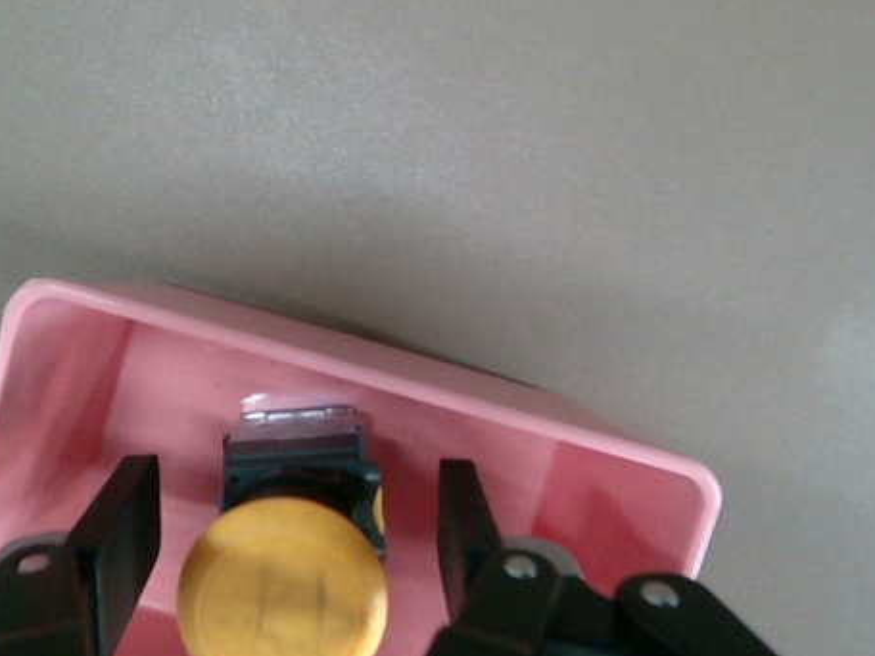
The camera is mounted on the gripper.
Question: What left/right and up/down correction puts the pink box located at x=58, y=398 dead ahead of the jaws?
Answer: left: 2.2 in / up: 0.8 in

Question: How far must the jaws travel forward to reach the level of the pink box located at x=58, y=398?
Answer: 0.3 in

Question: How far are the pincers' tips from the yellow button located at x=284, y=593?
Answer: 1.3 in

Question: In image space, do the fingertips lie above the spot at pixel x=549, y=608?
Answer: yes

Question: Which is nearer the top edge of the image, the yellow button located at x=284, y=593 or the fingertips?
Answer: the fingertips

